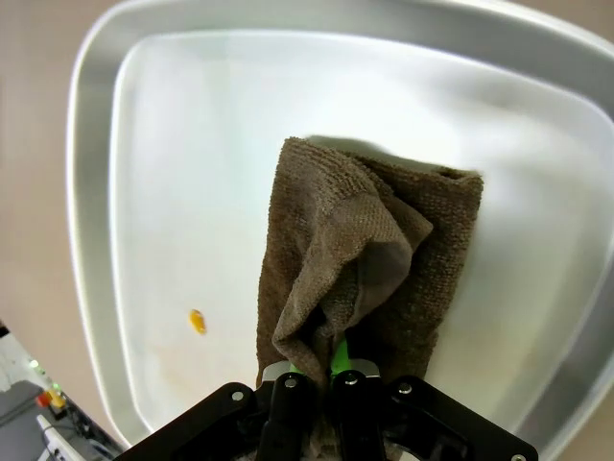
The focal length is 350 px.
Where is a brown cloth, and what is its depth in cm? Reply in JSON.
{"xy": [369, 235], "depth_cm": 10.1}
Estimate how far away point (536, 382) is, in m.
0.13
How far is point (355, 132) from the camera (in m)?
0.13
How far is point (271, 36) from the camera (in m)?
0.13
